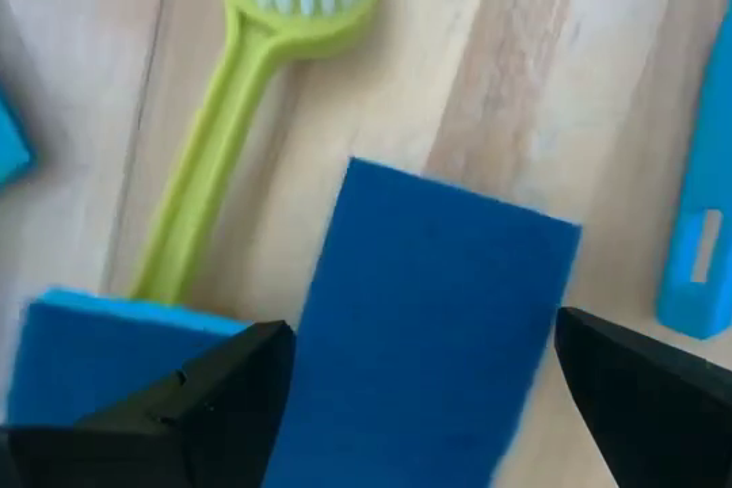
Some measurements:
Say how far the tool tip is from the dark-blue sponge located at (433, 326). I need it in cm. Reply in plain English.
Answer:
About 0.3 centimeters from the dark-blue sponge located at (433, 326).
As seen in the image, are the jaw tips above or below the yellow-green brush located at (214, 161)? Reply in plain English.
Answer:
In the image, the jaw tips are below the yellow-green brush located at (214, 161).
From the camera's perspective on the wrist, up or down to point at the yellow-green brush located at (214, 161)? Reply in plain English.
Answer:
Move up in the image.
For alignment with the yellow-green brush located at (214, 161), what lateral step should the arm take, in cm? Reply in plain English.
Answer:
5.7 centimeters to the left.
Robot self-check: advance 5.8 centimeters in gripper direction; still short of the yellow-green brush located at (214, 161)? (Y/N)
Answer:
N
